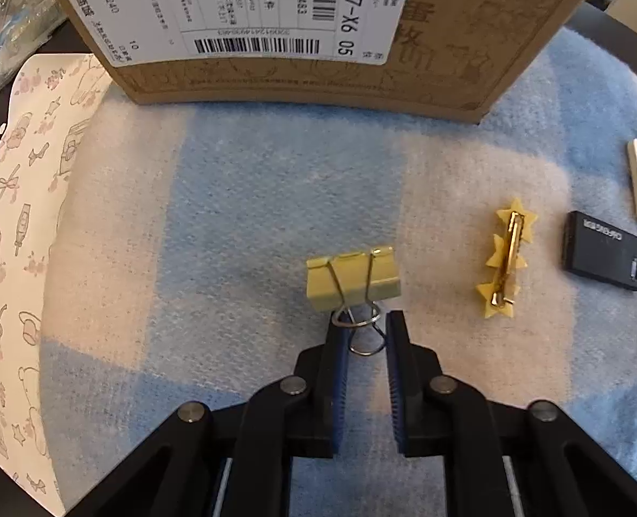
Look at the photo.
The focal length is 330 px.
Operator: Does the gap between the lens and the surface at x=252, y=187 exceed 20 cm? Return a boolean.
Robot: false
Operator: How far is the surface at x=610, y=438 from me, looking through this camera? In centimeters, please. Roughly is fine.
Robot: about 11 cm
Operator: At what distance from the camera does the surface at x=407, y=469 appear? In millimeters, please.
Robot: about 118 mm
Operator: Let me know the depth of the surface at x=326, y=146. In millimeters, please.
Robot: about 142 mm
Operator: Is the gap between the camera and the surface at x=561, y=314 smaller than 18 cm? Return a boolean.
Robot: true
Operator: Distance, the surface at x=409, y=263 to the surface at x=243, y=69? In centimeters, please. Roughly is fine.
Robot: about 11 cm
